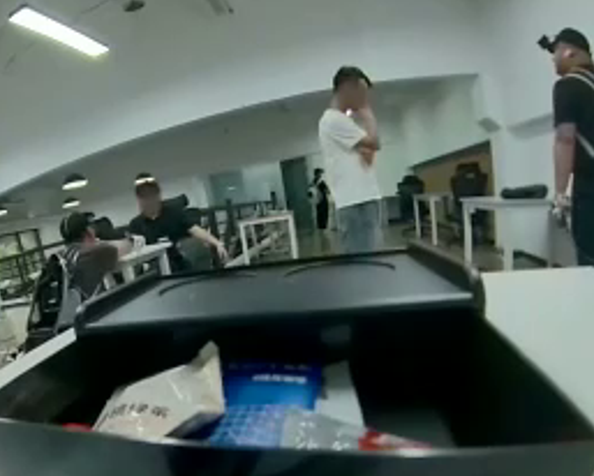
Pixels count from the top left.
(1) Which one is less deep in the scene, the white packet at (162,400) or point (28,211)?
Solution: the white packet at (162,400)
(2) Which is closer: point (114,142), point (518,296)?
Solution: point (518,296)
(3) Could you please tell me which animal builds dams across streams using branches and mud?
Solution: The beaver.
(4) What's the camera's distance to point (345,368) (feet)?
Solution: around 0.6 feet
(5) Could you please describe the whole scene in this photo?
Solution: An open black container holding several packets, including a pale one and a blue one, is in the foreground. Behind it is a bright indoor room with white tables, chairs and ceiling lights. Several people are around the room, including one standing in a white T-shirt and others in dark clothing.
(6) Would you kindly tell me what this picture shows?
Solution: The picture shows an open black container with packets inside it, in a room where several people are standing or sitting near white tables.
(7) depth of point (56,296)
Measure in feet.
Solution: around 5.0 feet
